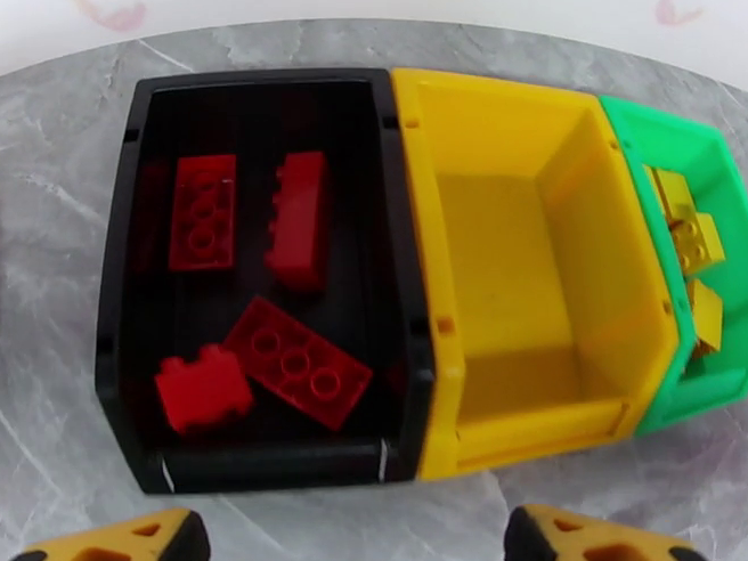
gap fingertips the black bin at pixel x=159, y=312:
15.3 cm
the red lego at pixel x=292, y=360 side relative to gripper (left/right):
left
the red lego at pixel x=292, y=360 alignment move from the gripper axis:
left: 3.1 cm, down: 3.9 cm
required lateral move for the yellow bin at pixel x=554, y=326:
right
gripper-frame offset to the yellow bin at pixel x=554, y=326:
right: 11.0 cm, down: 5.0 cm, forward: 16.2 cm
